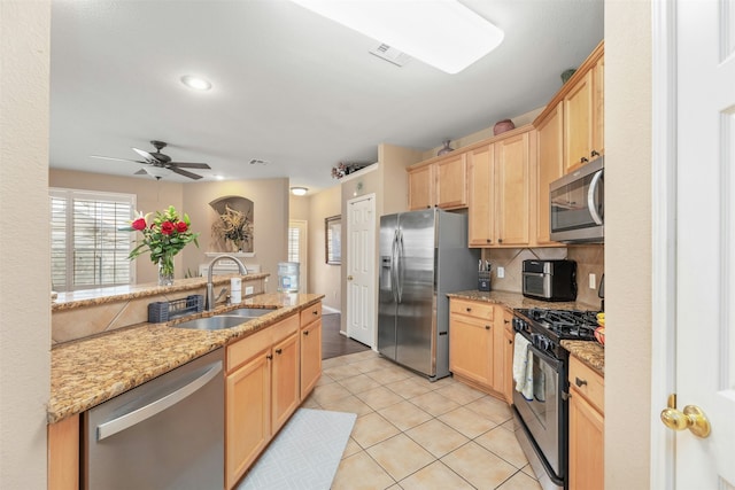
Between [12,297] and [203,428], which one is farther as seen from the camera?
[203,428]

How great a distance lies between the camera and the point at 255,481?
1639 millimetres

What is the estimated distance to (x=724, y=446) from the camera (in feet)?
2.06

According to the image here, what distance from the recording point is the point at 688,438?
0.70 meters

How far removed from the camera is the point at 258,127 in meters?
3.30

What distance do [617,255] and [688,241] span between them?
220mm

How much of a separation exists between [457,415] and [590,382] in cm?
139

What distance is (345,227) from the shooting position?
4566 mm

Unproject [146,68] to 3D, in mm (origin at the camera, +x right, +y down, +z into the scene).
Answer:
(-1635, -1308, 2180)

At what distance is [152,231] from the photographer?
6.73ft

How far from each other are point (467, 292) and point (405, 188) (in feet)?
5.16

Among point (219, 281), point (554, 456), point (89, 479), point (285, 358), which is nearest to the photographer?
point (89, 479)

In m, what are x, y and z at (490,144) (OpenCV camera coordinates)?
(1.21, -0.99, 2.89)

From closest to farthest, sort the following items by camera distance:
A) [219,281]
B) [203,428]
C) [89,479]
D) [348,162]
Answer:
[89,479] < [203,428] < [219,281] < [348,162]

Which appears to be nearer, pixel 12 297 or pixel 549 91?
pixel 12 297

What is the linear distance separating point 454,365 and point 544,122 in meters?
2.34

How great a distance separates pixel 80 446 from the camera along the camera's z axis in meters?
0.83

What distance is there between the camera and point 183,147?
394 cm

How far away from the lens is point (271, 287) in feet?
18.0

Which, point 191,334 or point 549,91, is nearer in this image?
point 191,334

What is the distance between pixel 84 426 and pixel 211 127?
10.6 feet

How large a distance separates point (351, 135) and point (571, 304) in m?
2.79

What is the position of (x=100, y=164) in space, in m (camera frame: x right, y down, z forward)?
(-4.16, -1.25, 4.59)
